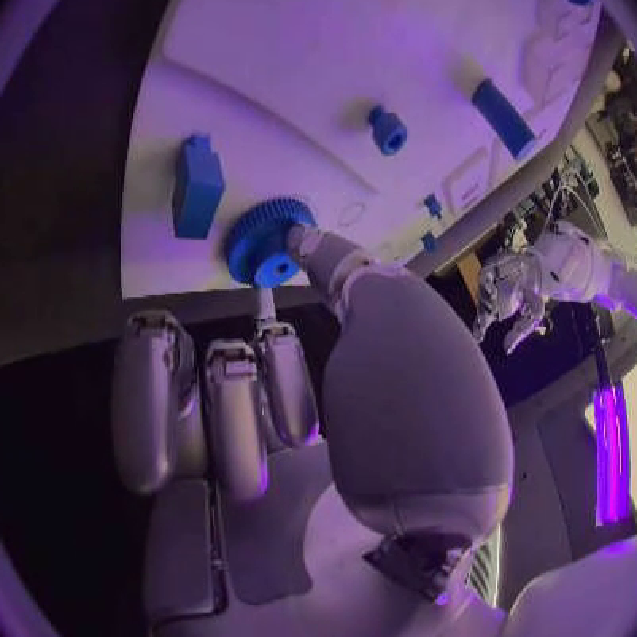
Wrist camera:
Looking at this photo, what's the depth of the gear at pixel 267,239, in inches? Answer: 4.9 inches
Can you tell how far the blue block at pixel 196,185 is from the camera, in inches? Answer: 2.3 inches
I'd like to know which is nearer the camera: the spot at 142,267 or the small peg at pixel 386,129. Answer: the small peg at pixel 386,129
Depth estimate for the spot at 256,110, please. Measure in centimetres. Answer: 6.6 centimetres
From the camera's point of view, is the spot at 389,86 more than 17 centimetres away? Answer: no
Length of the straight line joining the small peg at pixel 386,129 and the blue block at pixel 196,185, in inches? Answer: 2.9 inches
